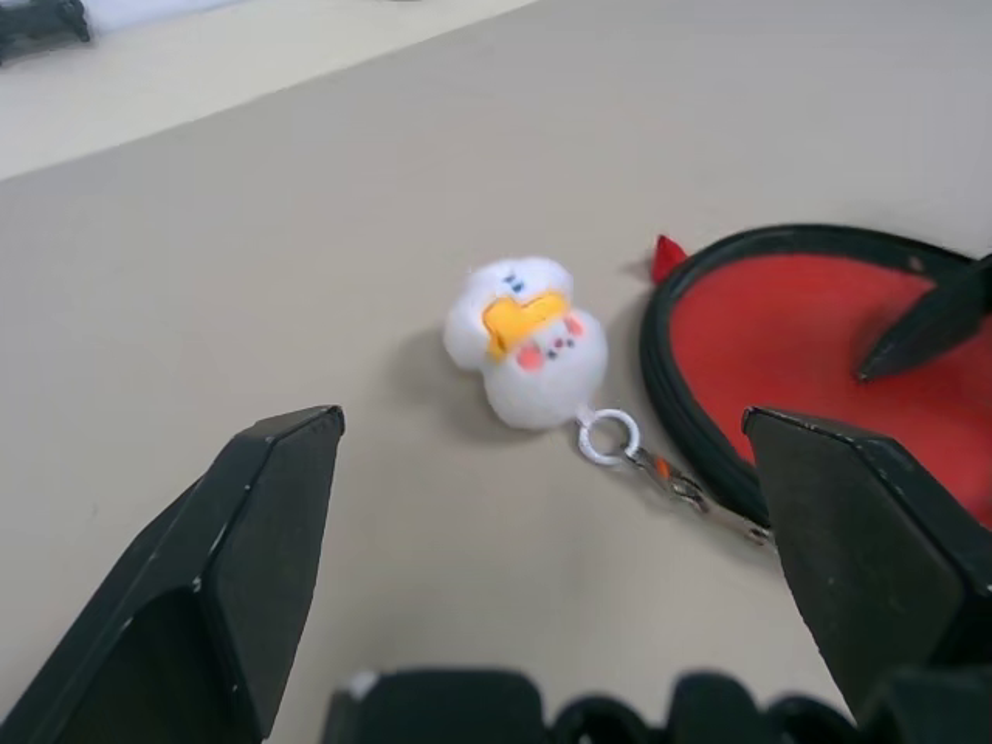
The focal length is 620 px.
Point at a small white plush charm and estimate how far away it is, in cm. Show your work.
Location: (515, 329)
Edges: (474, 271), (585, 409)
Size in pixels = √((585 - 474)² + (409 - 271)²) = 177 px
Actual size ≈ 6.4 cm
Distance = focal length · actual size / size in pixels = 620 · 6.4 / 177 = 22.4 cm
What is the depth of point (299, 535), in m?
0.08
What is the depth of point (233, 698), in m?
0.06
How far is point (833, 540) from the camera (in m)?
0.08
